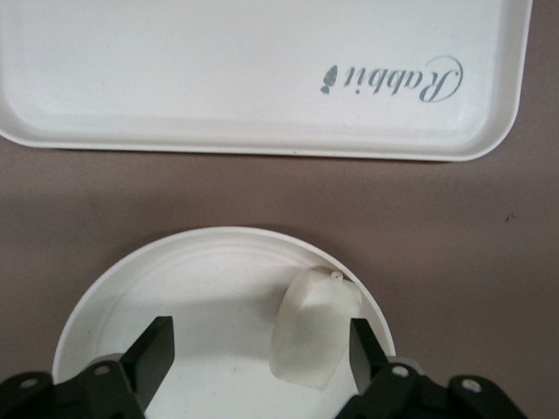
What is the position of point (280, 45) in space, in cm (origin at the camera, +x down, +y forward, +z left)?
(-9.5, 19.1, 0.1)

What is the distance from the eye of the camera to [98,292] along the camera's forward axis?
183 mm

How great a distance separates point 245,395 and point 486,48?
10.33 inches

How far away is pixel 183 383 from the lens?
212mm

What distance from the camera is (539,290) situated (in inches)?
8.97

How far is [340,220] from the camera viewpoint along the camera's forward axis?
210 mm

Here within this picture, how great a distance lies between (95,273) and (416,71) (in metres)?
0.227

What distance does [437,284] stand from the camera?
22.1 cm

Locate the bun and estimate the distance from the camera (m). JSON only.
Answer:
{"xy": [312, 328], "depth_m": 0.170}

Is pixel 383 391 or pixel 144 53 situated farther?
pixel 144 53

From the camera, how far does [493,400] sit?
93 mm

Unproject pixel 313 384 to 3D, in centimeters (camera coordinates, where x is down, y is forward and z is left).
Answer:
(9.1, 17.8, -1.6)

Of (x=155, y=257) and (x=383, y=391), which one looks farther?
(x=155, y=257)

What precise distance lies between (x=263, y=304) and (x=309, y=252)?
4.7cm

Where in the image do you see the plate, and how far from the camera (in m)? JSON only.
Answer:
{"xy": [210, 289], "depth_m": 0.205}

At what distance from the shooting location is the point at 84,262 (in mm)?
201

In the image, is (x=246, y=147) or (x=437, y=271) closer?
(x=246, y=147)

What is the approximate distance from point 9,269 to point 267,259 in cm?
15.2

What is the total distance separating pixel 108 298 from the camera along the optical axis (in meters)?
0.192
